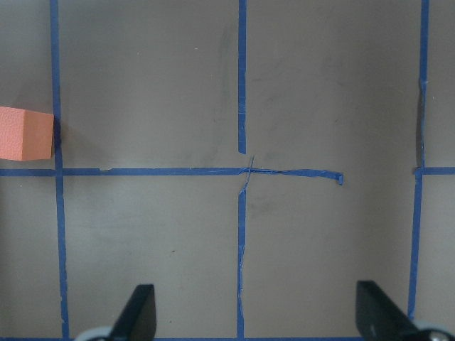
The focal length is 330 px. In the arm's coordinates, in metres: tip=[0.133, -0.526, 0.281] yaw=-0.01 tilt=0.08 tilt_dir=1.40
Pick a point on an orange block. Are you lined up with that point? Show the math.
Orange block: pixel (25, 129)
Where the gripper would land: (237, 210)
Error right in the image ≈ -0.238 m
Error up in the image ≈ 0.107 m
Image right, in the arm's axes = (cos(yaw), sin(yaw)) = (cos(-0.01), sin(-0.01)) = (1.000, -0.010)
Image up, in the arm's axes = (-sin(yaw), cos(yaw)) = (0.010, 1.000)
Move = error right × image right + error up × image up = -0.238 × (1.000, -0.010) + 0.107 × (0.010, 1.000) = (-0.237, 0.109) m
Goal = tip + move = (0.133, -0.526) + (-0.237, 0.109) = (-0.104, -0.417) m
Length of the move = √((-0.237)² + 0.109²) = 0.261 m
Lined up (within 0.02 m)? 0.261 ≥ 0.02, so no
